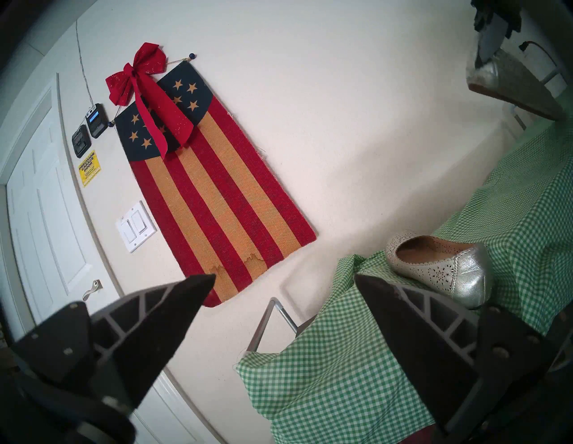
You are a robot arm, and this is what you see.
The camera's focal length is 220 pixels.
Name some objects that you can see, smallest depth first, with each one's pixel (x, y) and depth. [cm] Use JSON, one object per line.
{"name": "striped flag wall hanging", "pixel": [220, 210], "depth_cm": 56.3}
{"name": "white light switch", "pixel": [136, 226], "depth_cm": 59.4}
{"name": "red bow", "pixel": [149, 59], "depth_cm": 64.4}
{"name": "black electronic device", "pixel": [97, 120], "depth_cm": 65.4}
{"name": "yellow sign", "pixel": [88, 168], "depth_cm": 65.4}
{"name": "black electronic device", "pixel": [81, 141], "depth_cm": 65.6}

